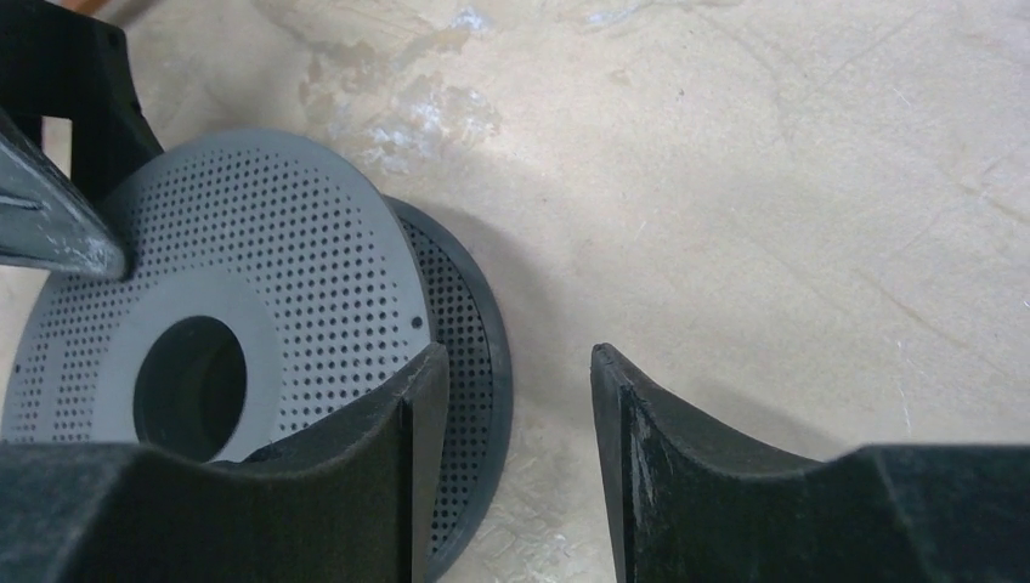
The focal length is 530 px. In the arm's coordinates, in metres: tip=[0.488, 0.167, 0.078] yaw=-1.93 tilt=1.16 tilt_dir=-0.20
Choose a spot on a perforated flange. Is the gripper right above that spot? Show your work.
Perforated flange: at (467, 315)
Going straight down, the gripper lands at: (576, 374)
Error right in the image ≈ -0.046 m
Error up in the image ≈ 0.025 m
Image right, in the arm's axes = (cos(yaw), sin(yaw)) = (cos(-1.93), sin(-1.93)) = (-0.352, -0.936)
Image up, in the arm's axes = (-sin(yaw), cos(yaw)) = (0.936, -0.352)
Move = error right × image right + error up × image up = -0.046 × (-0.352, -0.936) + 0.025 × (0.936, -0.352) = (0.040, 0.034) m
New position = tip + move = (0.488, 0.167) + (0.040, 0.034) = (0.528, 0.201) m
Distance to move = √(0.040² + 0.034²) = 0.052 m
Lined up (within 0.02 m)? 0.052 ≥ 0.02, so no
